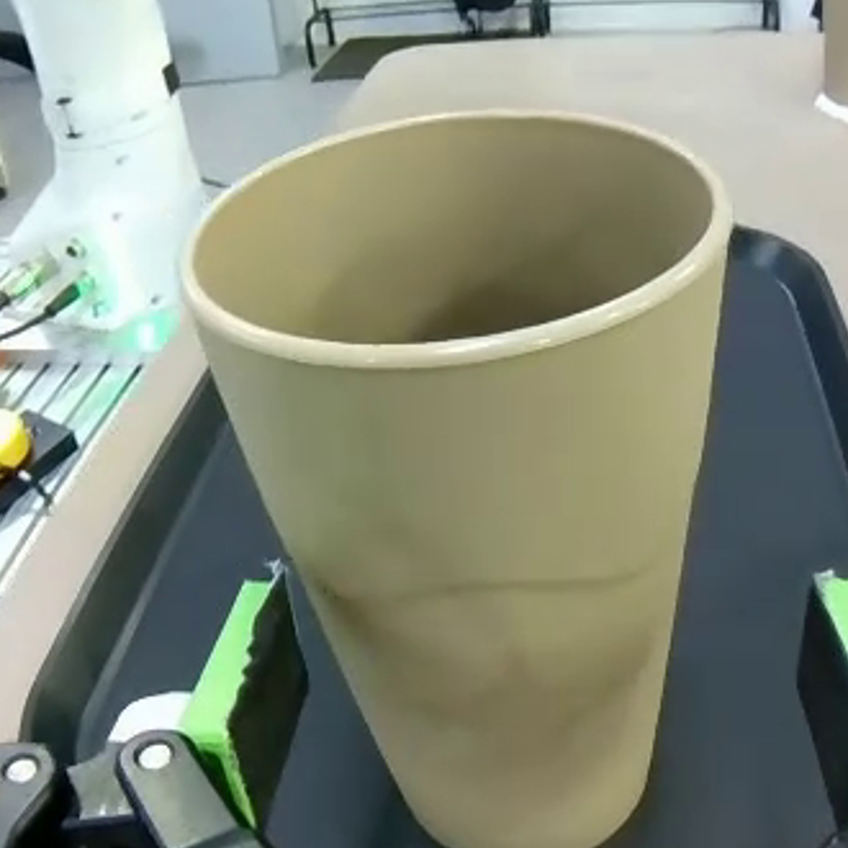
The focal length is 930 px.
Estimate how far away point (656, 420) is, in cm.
12.8
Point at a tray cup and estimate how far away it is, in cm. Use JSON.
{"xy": [458, 312], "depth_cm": 19.7}
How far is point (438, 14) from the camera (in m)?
3.828
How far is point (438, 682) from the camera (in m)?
0.154
